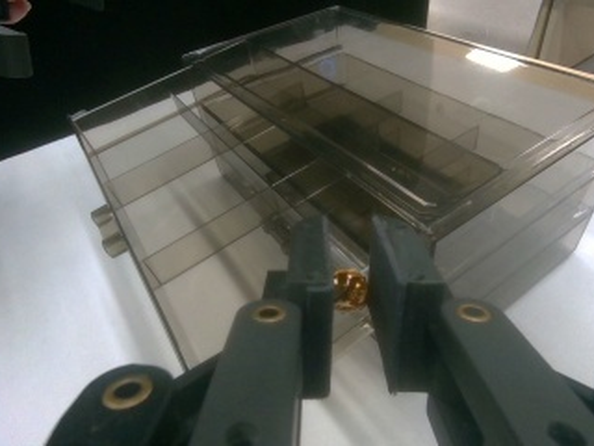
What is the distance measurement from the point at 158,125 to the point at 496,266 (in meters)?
0.23

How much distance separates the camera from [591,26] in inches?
63.88

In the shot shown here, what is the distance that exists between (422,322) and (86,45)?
1.01 m

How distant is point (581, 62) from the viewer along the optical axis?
1755 mm

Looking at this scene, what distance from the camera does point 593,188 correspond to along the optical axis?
19.1 centimetres

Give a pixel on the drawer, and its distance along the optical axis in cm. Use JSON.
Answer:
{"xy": [171, 212], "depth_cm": 32.2}

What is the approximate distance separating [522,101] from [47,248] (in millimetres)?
340

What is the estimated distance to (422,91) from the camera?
277mm

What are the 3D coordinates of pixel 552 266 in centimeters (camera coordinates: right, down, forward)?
(14.8, 2.5, 22.7)

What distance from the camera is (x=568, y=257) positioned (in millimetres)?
236

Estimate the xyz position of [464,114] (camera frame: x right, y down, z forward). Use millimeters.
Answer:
(108, -70, 254)

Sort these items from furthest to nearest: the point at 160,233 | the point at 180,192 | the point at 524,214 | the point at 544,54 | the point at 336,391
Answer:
the point at 544,54, the point at 180,192, the point at 160,233, the point at 336,391, the point at 524,214

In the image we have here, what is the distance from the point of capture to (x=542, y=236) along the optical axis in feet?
0.62

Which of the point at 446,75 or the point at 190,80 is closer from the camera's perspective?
the point at 446,75

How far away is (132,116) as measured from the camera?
27.4 cm

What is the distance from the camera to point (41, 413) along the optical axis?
0.22m

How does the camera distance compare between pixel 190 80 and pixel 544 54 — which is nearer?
pixel 190 80

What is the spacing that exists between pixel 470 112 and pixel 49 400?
297 millimetres
